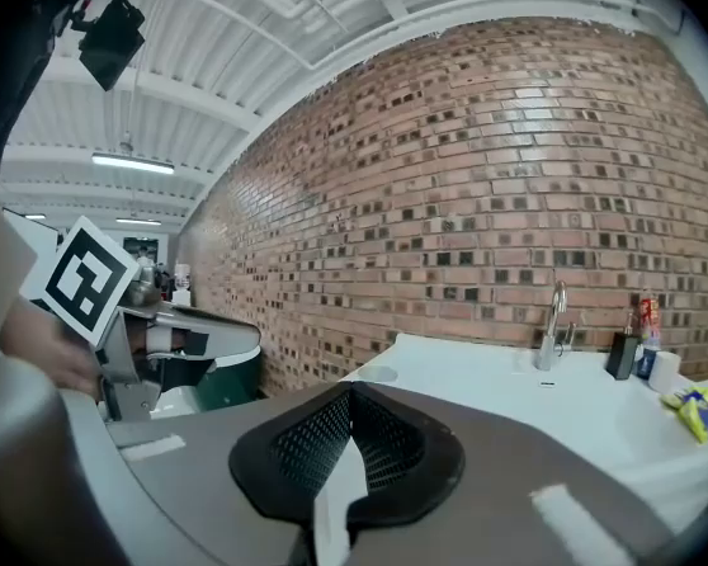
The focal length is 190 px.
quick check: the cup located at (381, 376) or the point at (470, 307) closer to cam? The cup located at (381, 376).
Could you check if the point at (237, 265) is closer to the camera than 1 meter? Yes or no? No.
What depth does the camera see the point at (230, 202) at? 1.82 meters.
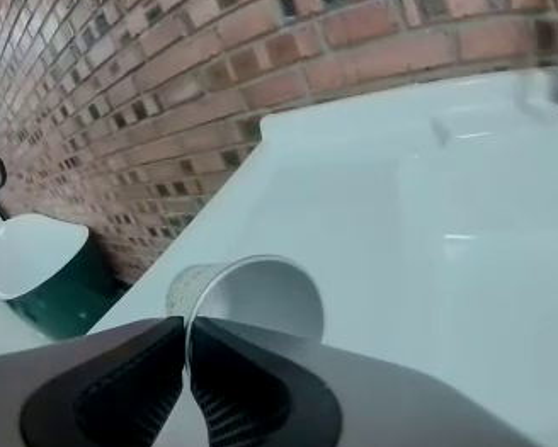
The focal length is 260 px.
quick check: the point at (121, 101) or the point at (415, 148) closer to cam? The point at (415, 148).
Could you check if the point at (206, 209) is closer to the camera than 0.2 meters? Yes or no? No.
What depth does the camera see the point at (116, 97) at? 0.53 meters.
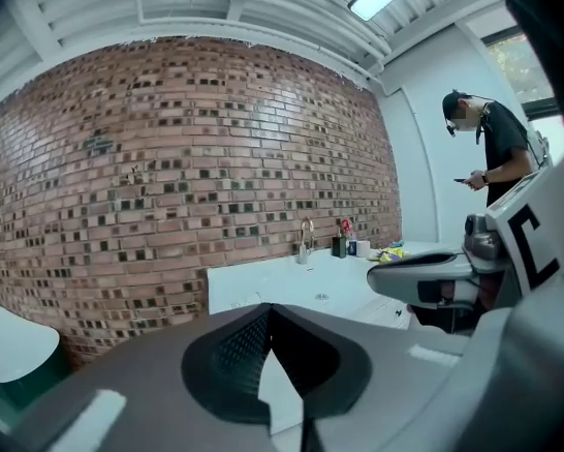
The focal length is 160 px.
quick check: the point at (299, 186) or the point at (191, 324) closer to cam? The point at (191, 324).
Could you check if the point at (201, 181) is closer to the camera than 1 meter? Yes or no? Yes.
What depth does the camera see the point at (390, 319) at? 0.59 meters.
